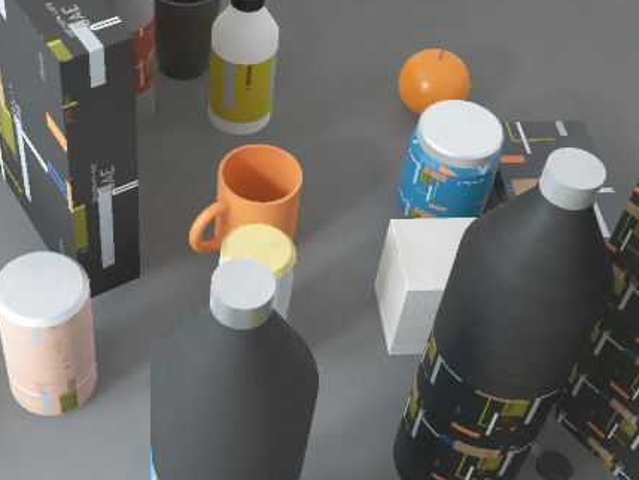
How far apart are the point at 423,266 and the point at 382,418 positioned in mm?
120

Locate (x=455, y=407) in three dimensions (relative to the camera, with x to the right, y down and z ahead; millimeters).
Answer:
(84, 105, 677)

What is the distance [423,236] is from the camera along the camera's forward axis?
0.821 m

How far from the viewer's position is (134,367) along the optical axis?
81.4 centimetres

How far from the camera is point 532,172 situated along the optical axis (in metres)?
0.951

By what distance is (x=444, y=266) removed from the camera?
0.805m

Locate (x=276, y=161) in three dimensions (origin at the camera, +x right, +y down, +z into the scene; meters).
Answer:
(-0.036, -0.066, 0.886)

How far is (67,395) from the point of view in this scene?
0.760 meters

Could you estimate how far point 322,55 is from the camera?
1.080m

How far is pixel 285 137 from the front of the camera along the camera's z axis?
3.270 ft

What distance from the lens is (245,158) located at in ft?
2.897

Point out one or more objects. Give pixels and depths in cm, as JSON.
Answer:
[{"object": "key", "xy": [551, 465], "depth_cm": 80.1}, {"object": "jar", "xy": [450, 161], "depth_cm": 87.2}, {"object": "can", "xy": [46, 331], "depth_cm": 69.2}, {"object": "bottle", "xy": [230, 425], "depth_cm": 51.4}]
